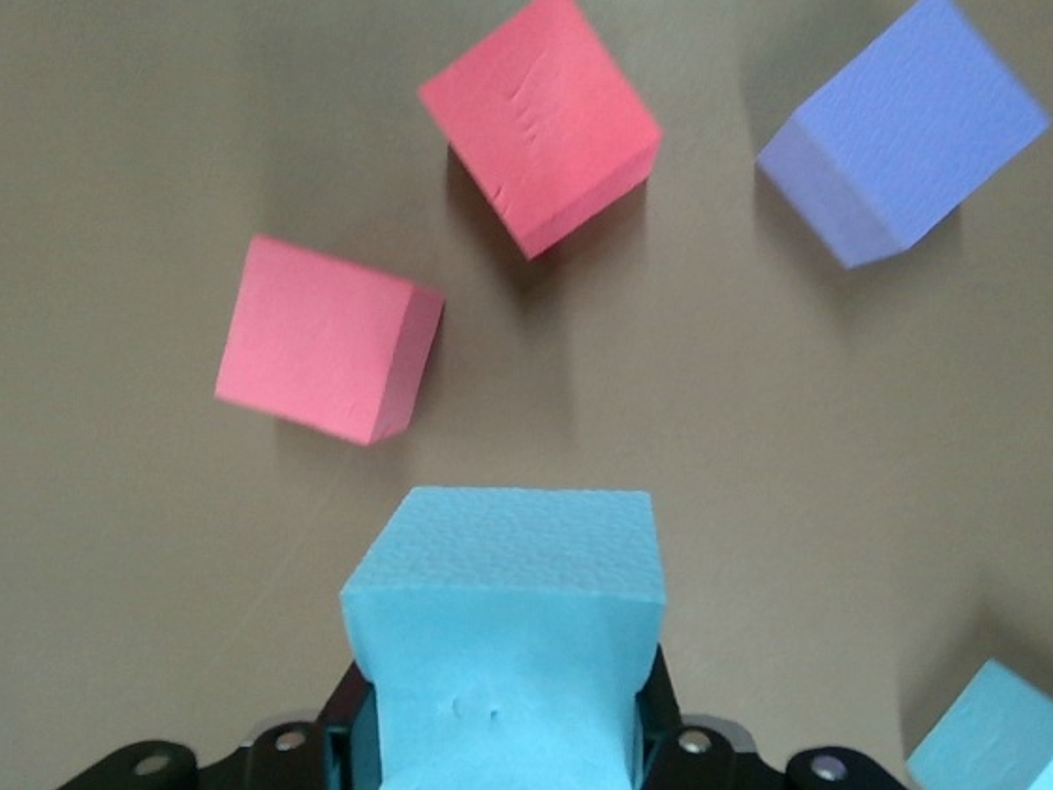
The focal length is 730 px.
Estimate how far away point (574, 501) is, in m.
0.176
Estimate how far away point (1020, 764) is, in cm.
27.5
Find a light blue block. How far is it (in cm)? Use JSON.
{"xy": [508, 676], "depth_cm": 13.8}
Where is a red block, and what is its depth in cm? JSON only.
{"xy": [542, 143], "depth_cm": 24.5}
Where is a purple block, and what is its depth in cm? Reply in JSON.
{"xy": [903, 149], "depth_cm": 23.9}
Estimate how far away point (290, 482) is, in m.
0.324
